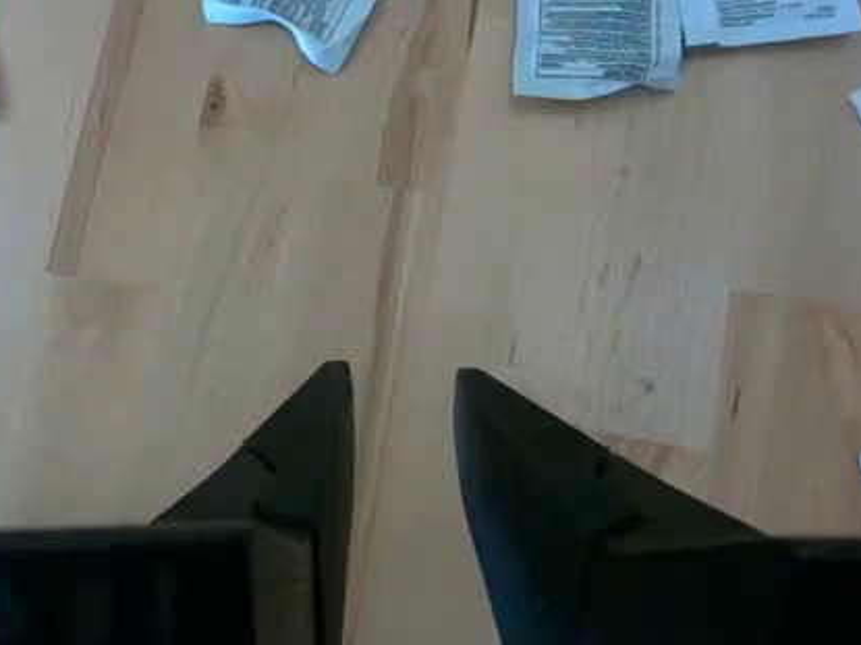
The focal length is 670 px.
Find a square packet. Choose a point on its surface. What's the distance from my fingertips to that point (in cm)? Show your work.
Where the fingertips would meet: pixel (410, 394), depth ≈ 11.0 cm
Square packet: pixel (598, 44), depth ≈ 21.2 cm
Ahead = object depth − fingertip depth = 21.2 − 11.0 = 10.2 cm
Right of the fingertips ≈ 6.9 cm
Down from the fingertips ≈ -9.3 cm
Distance = √(ahead² + right² + down²) = √(10.2² + 6.9² + (-9.3)²) = 15.4 cm
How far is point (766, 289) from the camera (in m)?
0.194
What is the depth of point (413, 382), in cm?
20.6
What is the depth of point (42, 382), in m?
0.226
